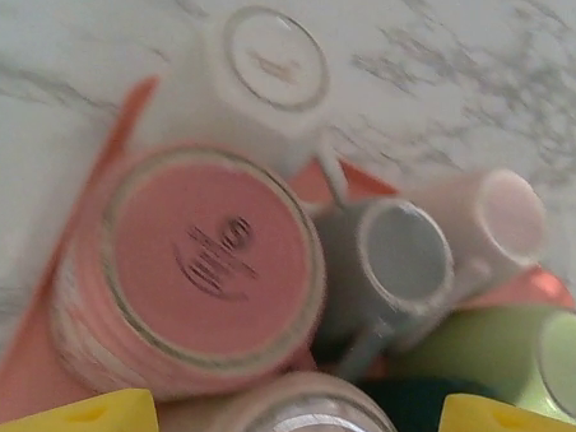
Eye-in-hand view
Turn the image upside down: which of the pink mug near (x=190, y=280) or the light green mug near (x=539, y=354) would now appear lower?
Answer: the pink mug
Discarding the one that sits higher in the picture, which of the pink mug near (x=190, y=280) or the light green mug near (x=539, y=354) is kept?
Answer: the light green mug
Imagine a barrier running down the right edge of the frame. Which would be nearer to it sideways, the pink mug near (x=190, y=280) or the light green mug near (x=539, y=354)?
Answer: the light green mug
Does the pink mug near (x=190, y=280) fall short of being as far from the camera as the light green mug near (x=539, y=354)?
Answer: yes
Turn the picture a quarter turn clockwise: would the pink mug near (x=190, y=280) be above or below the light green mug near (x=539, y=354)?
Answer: above
